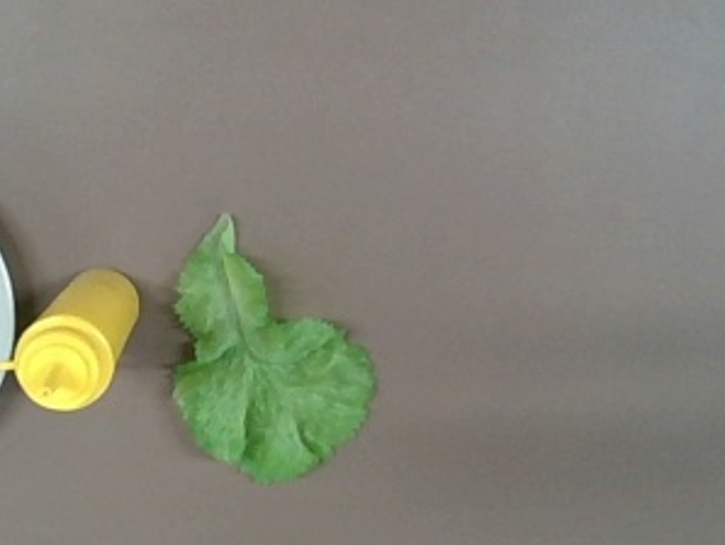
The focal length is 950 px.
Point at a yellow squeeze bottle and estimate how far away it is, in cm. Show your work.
Pixel: (66, 354)
Edge pixels: (49, 308), (113, 372)
Size in the image = √((113 - 49)² + (372 - 308)²) = 91 px
Physical size ≈ 4.4 cm
Distance = focal length × physical size / size in the image = 950 × 4.4 / 91 = 45.9 cm
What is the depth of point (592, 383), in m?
0.611
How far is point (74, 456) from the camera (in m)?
0.606
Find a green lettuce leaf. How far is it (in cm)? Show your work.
Pixel: (271, 392)
Edge pixels: (179, 296), (335, 450)
Size in the image = √((335 - 179)² + (450 - 296)²) = 219 px
Physical size ≈ 14.0 cm
Distance = focal length × physical size / size in the image = 950 × 14.0 / 219 = 60.7 cm
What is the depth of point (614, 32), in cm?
58.0
